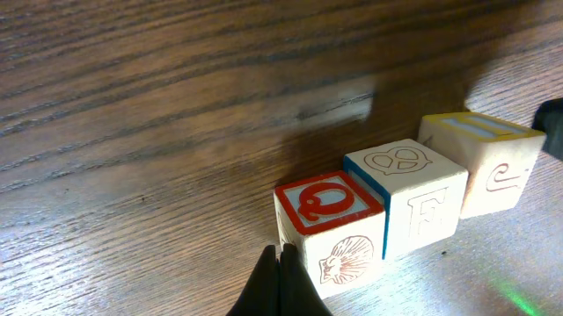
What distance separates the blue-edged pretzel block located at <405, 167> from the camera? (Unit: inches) about 3.9 inches
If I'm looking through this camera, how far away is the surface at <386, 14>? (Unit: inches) about 3.7 inches
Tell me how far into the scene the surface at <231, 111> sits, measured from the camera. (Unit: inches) about 3.7 inches
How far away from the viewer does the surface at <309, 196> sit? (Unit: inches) about 4.0 inches
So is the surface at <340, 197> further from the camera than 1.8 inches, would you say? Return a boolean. true
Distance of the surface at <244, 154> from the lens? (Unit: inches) about 4.0 inches
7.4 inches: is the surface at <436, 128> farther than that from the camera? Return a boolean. false
